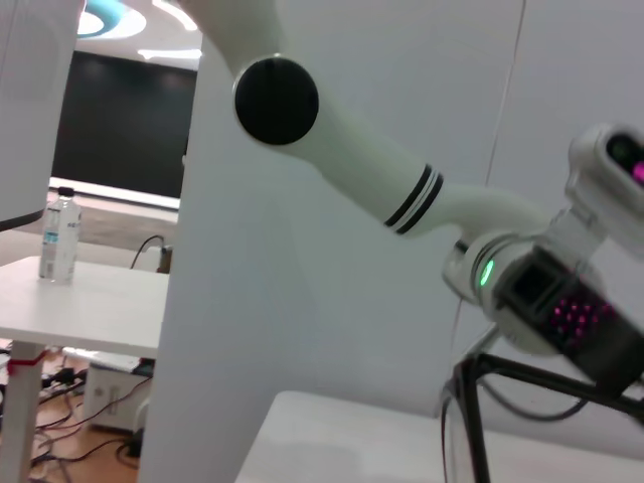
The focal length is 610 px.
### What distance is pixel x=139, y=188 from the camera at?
461.0 centimeters

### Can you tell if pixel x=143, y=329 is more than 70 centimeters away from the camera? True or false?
true

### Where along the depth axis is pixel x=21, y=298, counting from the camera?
91.1 centimeters

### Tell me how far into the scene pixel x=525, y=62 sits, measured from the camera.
71.2 centimeters

